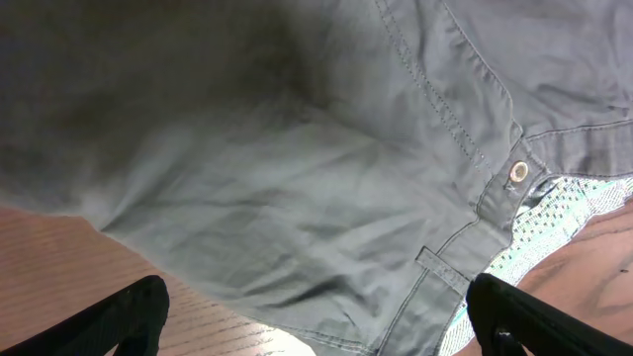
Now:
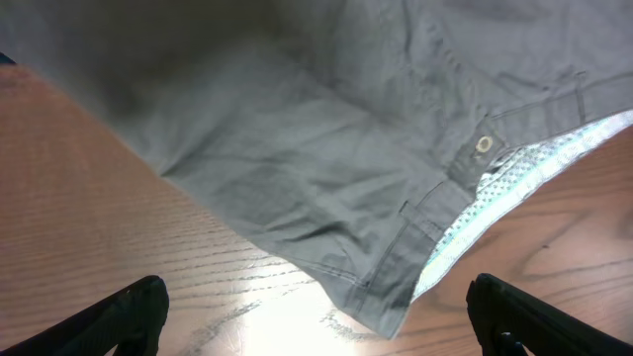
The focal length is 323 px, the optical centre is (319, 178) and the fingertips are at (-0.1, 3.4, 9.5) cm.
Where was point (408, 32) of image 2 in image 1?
[422, 33]
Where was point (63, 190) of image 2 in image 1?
[23, 278]
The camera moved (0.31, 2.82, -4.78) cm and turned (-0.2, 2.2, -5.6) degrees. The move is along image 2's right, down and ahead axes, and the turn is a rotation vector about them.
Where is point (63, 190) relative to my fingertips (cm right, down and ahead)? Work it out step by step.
Same point in image 1: (23, 278)
Lens distortion: small
Without the rotation = (23, 278) rotated by (0.2, -2.2, 5.6) degrees = (-9, 249)
Shift in x = -9 − 63 = -72 px
Pixels from centre = -9 − 319 = -328 px
Depth = (focal length × move right − pixels from centre × move ahead) / shift = (323 × 0.31 − (-328) × (-4.78)) / (-72) = (100.13 − 1567.84) / (-72) = -1467.71 / (-72) = 20.4 cm
Right of the camera ≈ -16.4 cm
Down from the camera ≈ 0.8 cm
Offset = (right, down, depth) − fingertips = (-16.4, 0.8, 20.4) − (-0.1, 3.4, 9.5) = (-16.3, -2.6, 10.9) cm
Between the fingers? no
